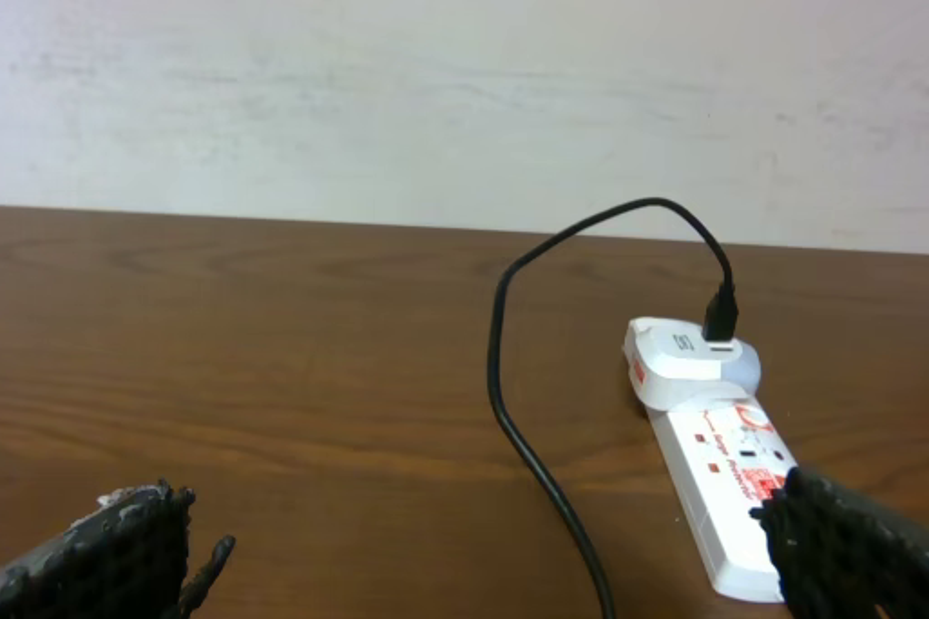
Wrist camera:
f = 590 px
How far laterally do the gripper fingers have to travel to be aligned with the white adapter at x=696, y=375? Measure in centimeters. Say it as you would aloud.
Right thirteen centimetres.
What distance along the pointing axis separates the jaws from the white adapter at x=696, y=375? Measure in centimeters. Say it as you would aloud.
Twenty-two centimetres.
